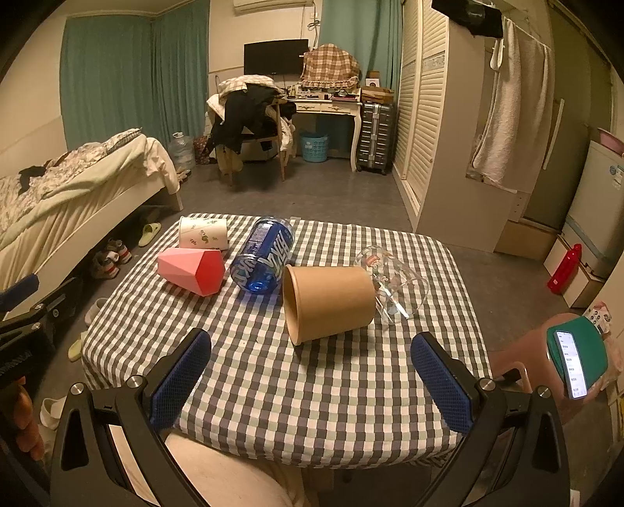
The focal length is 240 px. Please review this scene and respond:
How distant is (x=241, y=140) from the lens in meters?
1.59

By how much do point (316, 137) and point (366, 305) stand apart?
2.45 m

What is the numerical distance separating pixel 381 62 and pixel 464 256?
2.11 meters

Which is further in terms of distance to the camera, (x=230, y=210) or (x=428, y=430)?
(x=230, y=210)

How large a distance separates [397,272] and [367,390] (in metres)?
0.15

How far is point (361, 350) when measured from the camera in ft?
0.86

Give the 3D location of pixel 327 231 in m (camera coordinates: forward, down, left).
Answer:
(0.452, -0.058, -0.028)

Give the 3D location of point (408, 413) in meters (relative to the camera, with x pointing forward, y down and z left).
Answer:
(0.199, 0.157, -0.100)

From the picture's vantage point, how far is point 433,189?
112.2 centimetres

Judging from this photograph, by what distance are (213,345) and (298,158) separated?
2574mm

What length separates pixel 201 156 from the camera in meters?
2.40

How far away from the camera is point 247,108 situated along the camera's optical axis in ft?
4.25

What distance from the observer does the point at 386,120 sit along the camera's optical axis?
186.0 cm

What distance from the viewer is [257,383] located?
0.742ft

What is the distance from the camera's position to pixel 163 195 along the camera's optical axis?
149.1 cm

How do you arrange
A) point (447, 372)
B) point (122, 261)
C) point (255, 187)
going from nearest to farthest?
point (447, 372)
point (122, 261)
point (255, 187)

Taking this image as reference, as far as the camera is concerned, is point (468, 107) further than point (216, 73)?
No
